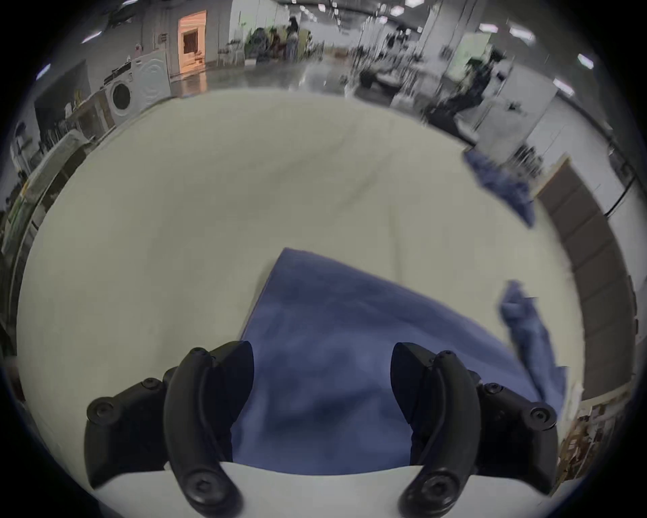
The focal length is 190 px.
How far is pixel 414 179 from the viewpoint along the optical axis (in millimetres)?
267

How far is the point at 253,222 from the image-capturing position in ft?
0.571

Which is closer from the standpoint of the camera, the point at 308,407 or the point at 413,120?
the point at 308,407

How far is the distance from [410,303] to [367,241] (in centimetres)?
7.2

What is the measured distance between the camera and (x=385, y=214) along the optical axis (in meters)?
0.210

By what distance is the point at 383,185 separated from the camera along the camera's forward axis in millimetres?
240

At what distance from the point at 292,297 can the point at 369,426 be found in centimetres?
11.6

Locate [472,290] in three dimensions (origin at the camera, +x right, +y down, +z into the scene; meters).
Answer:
(0.177, 0.037, 0.180)

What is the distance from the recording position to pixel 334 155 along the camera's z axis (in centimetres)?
25.6

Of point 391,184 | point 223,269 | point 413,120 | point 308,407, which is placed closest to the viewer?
point 308,407

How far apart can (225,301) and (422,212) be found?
0.246 m

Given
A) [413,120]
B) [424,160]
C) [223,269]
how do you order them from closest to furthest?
[223,269]
[424,160]
[413,120]

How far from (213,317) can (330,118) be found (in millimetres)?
416

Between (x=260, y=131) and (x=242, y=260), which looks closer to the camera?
(x=242, y=260)

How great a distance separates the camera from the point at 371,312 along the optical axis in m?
0.149

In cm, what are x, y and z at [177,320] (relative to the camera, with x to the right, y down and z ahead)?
(-11.5, 4.8, 11.8)

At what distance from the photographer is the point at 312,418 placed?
10.1 centimetres

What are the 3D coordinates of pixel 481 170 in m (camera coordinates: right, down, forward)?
(0.416, -0.236, 0.356)

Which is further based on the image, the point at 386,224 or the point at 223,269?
the point at 386,224

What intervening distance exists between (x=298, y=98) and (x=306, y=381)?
1.937 ft

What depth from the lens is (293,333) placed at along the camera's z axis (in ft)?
0.427

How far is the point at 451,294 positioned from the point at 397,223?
0.100m

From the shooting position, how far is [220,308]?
0.131 metres
